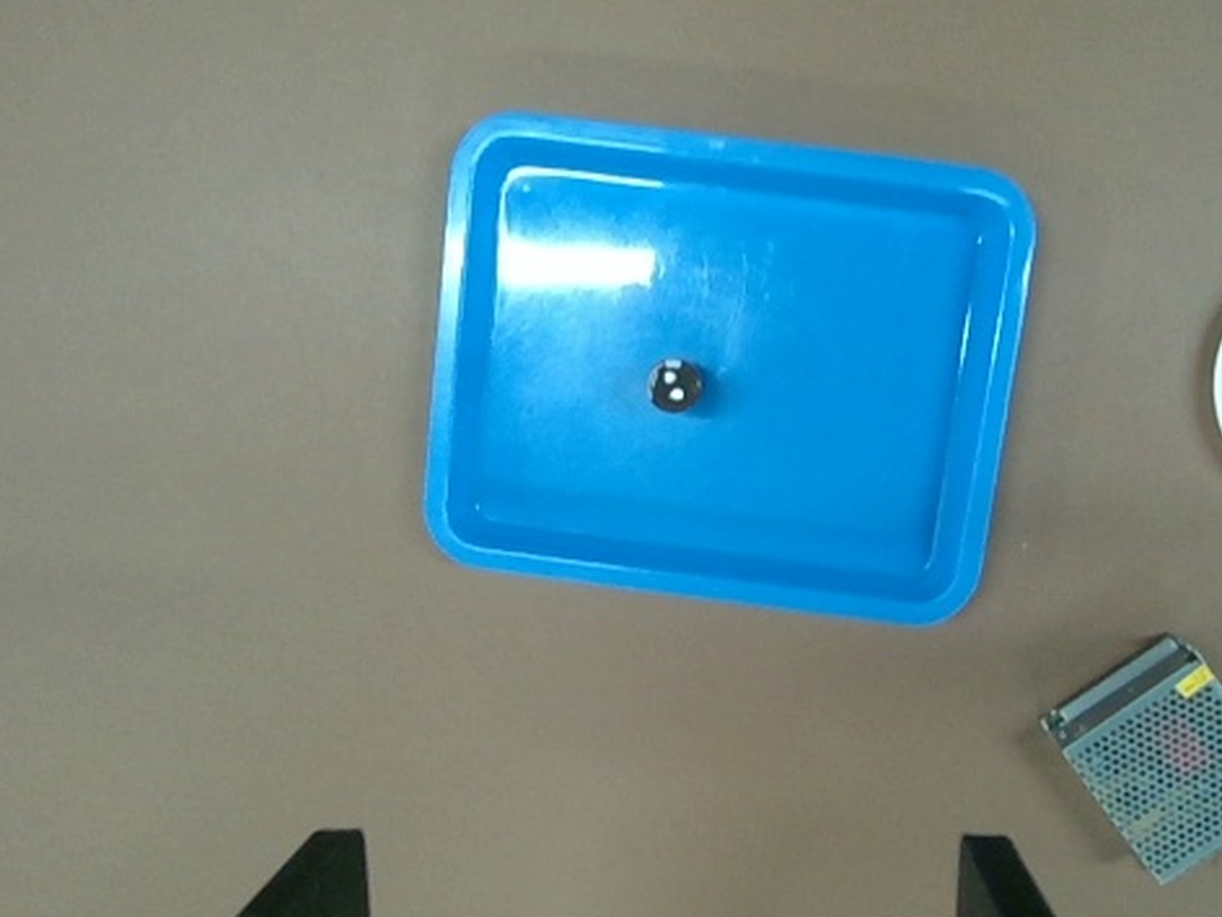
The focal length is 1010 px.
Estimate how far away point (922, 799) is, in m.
0.646
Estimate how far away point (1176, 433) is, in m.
0.607
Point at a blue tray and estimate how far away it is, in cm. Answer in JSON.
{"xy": [834, 294], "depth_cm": 59.9}
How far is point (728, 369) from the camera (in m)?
0.607
